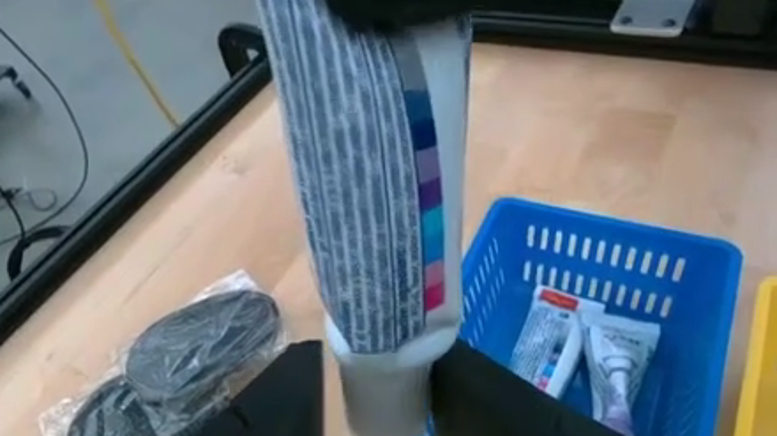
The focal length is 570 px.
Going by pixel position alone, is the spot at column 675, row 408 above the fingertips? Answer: no
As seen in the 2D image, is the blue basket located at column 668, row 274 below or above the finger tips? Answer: above
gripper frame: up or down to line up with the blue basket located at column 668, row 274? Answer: down
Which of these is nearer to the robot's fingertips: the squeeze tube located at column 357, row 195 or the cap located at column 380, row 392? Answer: cap
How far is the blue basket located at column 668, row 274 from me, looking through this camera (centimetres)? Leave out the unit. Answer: 28.2
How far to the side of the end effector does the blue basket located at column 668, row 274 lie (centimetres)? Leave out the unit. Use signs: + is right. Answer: +16.3
